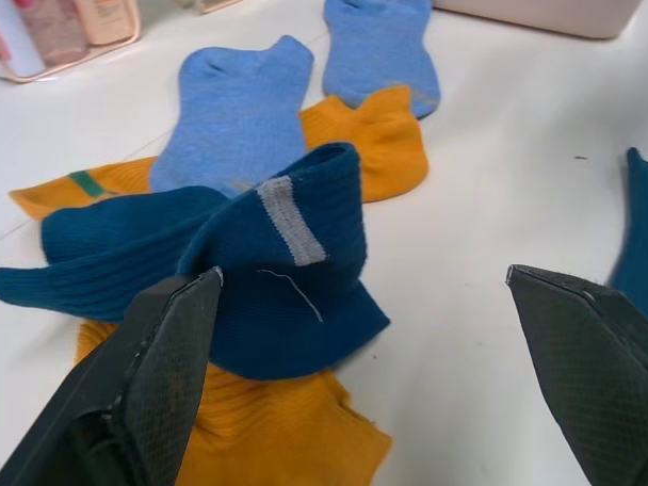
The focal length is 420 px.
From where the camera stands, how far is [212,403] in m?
0.137

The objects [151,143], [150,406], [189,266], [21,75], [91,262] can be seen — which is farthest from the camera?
[21,75]

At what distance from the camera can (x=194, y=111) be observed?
27.7cm

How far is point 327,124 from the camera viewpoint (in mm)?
263

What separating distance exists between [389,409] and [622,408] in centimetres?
9.7

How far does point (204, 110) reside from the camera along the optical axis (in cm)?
27.5

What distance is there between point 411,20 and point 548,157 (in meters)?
0.204

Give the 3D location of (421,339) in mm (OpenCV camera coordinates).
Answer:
(39, 39, 169)

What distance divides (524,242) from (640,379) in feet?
0.501

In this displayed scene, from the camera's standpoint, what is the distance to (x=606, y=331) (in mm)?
66

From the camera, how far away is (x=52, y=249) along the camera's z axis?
15.5 cm

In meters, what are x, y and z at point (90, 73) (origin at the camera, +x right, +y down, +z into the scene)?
(-0.188, -0.137, 0.337)

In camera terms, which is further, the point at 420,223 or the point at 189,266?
the point at 420,223

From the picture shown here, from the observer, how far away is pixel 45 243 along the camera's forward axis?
0.155m

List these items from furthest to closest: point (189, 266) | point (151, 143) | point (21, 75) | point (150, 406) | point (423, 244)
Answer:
point (21, 75) > point (151, 143) > point (423, 244) > point (189, 266) > point (150, 406)

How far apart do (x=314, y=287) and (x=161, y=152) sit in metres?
0.167

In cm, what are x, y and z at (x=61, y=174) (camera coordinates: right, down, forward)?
(-15.4, -4.0, 24.7)

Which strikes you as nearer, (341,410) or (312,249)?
(312,249)

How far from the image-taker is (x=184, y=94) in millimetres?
294

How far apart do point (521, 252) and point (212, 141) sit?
0.179 metres

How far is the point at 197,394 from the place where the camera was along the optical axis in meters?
0.085

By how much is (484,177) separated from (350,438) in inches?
6.33

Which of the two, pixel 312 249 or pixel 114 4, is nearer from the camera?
pixel 312 249
